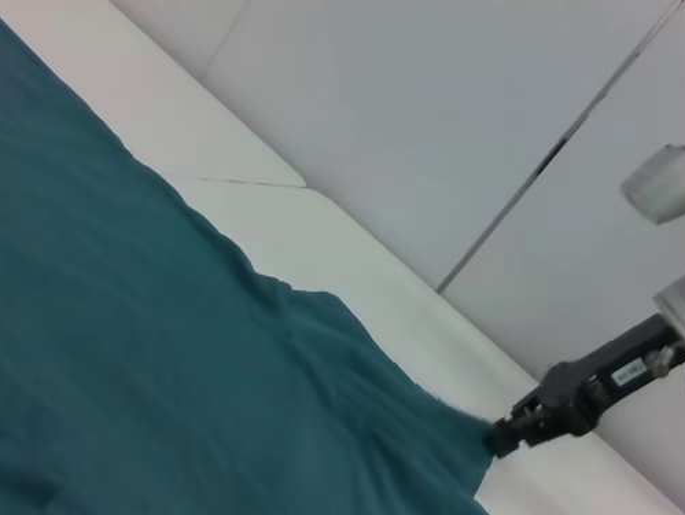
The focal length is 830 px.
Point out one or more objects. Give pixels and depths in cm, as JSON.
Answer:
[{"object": "cloth", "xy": [96, 378], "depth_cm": 39.4}]

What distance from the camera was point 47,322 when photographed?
406mm

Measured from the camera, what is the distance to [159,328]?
0.466 metres

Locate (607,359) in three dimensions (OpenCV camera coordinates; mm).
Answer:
(168, 65, 538)

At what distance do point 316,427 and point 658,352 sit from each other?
0.712 ft

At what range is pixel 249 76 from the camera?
95.5 centimetres

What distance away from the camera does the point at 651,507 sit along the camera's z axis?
0.743 metres

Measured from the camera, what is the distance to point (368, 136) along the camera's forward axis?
0.897m

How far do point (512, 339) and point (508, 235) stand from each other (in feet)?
0.347

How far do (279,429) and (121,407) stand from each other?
100mm

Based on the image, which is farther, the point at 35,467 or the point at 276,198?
the point at 276,198

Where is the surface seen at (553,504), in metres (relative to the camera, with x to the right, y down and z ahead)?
(0.152, 0.179, 0.613)

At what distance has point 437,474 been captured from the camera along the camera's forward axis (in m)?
0.501

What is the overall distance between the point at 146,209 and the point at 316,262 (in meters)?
0.179

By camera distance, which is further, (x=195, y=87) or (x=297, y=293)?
(x=195, y=87)

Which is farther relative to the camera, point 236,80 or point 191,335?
point 236,80

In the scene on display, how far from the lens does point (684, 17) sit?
759 millimetres

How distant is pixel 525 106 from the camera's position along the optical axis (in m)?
0.825
